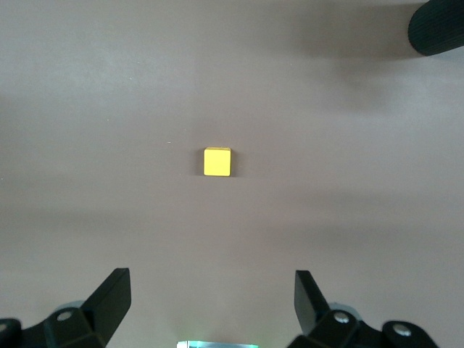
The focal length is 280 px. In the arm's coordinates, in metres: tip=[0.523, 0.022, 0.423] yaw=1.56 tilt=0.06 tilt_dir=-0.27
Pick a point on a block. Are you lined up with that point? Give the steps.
Block: at (216, 156)
Spot straight below the gripper: (228, 172)
Offset right in the picture ≈ -0.023 m
Offset up in the picture ≈ 0.032 m
Picture right, in the arm's axes = (cos(yaw), sin(yaw)) = (cos(1.56), sin(1.56)) = (0.011, 1.000)
Picture up, in the arm's axes = (-sin(yaw), cos(yaw)) = (-1.000, 0.011)
Move = offset right × picture right + offset up × picture up = -0.023 × (0.011, 1.000) + 0.032 × (-1.000, 0.011) = (-0.032, -0.023) m
Target = tip + move = (0.523, 0.022) + (-0.032, -0.023) = (0.491, -0.001) m
Length of the move = √((-0.032)² + (-0.023)²) = 0.039 m
Lined up (within 0.02 m)? 0.039 ≥ 0.02, so no
